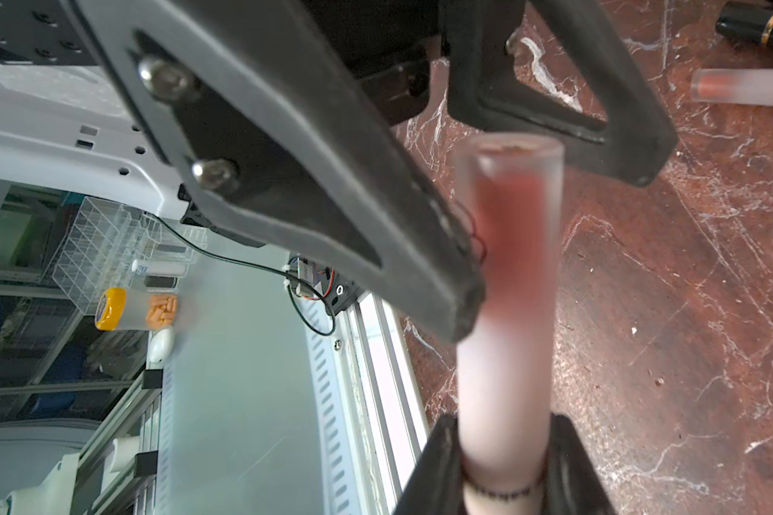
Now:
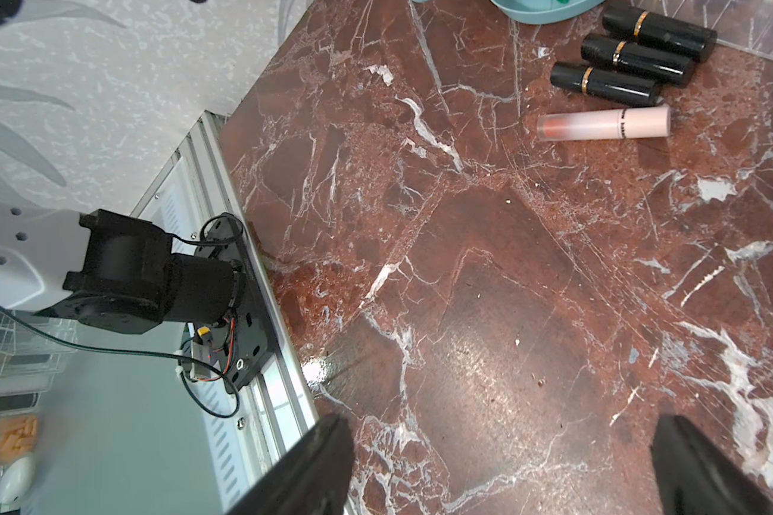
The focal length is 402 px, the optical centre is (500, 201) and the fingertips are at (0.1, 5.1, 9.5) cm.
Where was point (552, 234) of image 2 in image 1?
[693, 215]
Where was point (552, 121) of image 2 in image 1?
[713, 77]
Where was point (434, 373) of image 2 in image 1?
[532, 341]
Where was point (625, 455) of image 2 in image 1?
[762, 491]
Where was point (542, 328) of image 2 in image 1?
[667, 322]
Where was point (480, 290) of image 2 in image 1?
[593, 264]
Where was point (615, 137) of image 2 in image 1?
out of view
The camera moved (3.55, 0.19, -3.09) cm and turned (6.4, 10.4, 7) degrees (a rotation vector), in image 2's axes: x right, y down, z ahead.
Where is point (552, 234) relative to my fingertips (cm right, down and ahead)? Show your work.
Same point in image 1: (693, 215)
Lens distortion: small
Corrected for the turn = (693, 215) rotated by (-6.4, -10.4, -7) degrees = (614, 240)
Parallax in x = 614 − 552 = 62 px
Pixels from centre = 614 − 500 = 114 px
Depth = (focal length × move right − pixels from centre × move ahead) ÷ parallax = (402 × 3.55 − 114 × (-3.09)) ÷ 62 = (1427.1 − (-352.26)) ÷ 62 = 1779.36 ÷ 62 = 28.7 cm
Right of the camera ≈ 3.8 cm
Down from the camera ≈ 2.2 cm
From the fingertips = (right, down, depth) − fingertips = (3.8, 2.2, 28.7) − (0.1, 5.1, 9.5) = (3.7, -2.9, 19.2) cm
Would the fingertips close on that exact spot? no
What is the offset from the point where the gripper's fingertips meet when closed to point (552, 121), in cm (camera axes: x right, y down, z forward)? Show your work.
Same point in image 1: (713, 77)
Lens distortion: small
Corrected for the turn = (713, 77) rotated by (-6.4, -10.4, -7) degrees = (610, 113)
Parallax in x = 610 − 552 = 58 px
Pixels from centre = 610 − 500 = 110 px
Depth = (focal length × move right − pixels from centre × move ahead) ÷ parallax = (402 × 3.55 − 110 × (-3.09)) ÷ 58 = (1427.1 − (-339.9)) ÷ 58 = 1767 ÷ 58 = 30.5 cm
Right of the camera ≈ 4.0 cm
Down from the camera ≈ -5.7 cm
From the fingertips = (right, down, depth) − fingertips = (4.0, -5.7, 30.5) − (0.1, 5.1, 9.5) = (3.9, -10.8, 21.0) cm
Would the fingertips close on that exact spot? no
